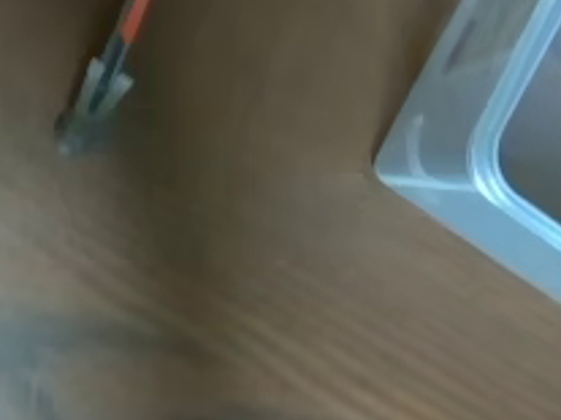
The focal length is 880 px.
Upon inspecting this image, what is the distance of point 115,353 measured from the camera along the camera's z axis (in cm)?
36.2

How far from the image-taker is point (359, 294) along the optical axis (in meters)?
0.40

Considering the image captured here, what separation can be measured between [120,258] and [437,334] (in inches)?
5.81

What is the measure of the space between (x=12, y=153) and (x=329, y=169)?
0.450 feet

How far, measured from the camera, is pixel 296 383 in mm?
392

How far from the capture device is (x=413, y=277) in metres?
0.41

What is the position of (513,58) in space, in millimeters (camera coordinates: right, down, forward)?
(75, -51, 326)

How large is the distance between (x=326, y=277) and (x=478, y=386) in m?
0.09

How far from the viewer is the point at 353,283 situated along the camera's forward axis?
0.40 meters

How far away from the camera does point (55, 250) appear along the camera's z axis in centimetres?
35.2

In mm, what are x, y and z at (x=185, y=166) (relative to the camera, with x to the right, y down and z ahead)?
(-41, -18, 373)

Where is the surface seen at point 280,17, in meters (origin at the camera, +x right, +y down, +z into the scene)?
(-0.002, -0.082, 0.388)

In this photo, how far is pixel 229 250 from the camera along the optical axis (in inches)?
14.97

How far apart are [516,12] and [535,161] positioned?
0.10m

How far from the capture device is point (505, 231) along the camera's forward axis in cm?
36.2

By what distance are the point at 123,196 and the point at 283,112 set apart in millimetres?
78

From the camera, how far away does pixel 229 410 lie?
38.1cm

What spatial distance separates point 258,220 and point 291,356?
60mm
